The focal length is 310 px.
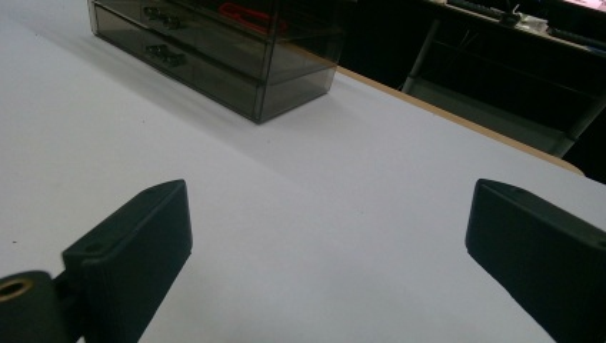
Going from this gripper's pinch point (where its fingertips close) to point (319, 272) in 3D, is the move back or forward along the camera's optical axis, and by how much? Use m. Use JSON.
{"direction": "forward", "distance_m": 0.048}

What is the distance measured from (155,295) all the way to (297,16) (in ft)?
0.75

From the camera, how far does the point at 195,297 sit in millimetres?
134

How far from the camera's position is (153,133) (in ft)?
0.73

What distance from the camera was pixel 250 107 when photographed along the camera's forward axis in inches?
10.33

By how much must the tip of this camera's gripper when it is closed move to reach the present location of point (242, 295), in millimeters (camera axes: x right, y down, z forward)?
(-36, 49, 28)

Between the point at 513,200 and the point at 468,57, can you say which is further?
the point at 468,57

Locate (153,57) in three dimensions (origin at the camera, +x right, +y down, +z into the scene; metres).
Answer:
(-0.148, -0.113, 0.307)

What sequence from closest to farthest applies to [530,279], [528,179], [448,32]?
[530,279], [528,179], [448,32]

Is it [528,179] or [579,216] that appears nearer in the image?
[579,216]

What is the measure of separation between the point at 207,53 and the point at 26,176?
0.526ft

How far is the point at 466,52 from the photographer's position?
59.14 inches

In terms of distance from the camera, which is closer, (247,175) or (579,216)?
(247,175)

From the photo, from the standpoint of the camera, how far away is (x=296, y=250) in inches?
6.64

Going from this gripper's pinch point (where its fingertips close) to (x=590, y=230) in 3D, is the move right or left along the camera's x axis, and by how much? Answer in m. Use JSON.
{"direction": "right", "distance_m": 0.054}

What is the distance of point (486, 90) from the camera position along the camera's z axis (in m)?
1.53

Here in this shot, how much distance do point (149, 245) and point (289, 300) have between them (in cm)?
9.3

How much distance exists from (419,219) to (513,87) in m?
1.62

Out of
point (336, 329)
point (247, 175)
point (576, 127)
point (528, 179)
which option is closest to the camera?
point (336, 329)

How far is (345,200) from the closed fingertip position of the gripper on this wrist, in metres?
0.10

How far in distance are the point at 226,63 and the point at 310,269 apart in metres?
0.18

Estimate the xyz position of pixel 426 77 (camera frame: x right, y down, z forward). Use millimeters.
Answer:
(643, -485, 1602)

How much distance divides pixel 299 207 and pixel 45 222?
13.0 centimetres

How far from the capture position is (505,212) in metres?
0.08

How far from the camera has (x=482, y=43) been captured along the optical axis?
1477 millimetres

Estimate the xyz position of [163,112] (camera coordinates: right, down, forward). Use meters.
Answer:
(-0.112, -0.048, 0.250)

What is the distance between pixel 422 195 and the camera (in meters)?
0.24
